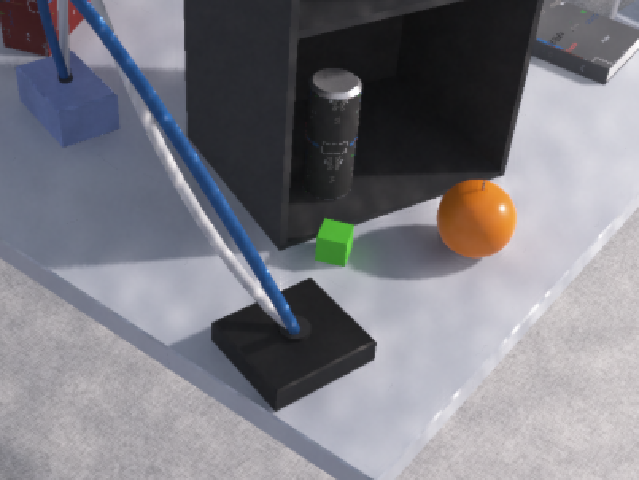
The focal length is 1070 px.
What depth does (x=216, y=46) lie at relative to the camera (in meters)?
1.07

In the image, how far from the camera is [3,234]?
42.36 inches

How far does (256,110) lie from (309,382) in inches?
10.65

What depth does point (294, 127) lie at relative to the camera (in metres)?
1.23

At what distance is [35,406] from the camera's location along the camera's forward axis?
204.4 centimetres

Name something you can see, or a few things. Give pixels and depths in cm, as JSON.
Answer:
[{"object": "can", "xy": [331, 132], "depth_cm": 107.5}, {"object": "block", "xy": [334, 242], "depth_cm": 105.3}]

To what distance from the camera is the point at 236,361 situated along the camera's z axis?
0.95m

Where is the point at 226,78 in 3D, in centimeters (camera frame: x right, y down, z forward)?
(-9.1, -15.9, 107.0)

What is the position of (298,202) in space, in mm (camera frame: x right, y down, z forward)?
(-22, -39, 1130)

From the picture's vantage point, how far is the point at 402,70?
131.1 cm

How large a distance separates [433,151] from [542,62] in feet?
0.90

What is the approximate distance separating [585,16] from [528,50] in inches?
15.57

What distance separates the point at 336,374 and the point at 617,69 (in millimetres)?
672

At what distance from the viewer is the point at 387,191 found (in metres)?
1.15

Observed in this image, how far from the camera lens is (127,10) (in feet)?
4.64
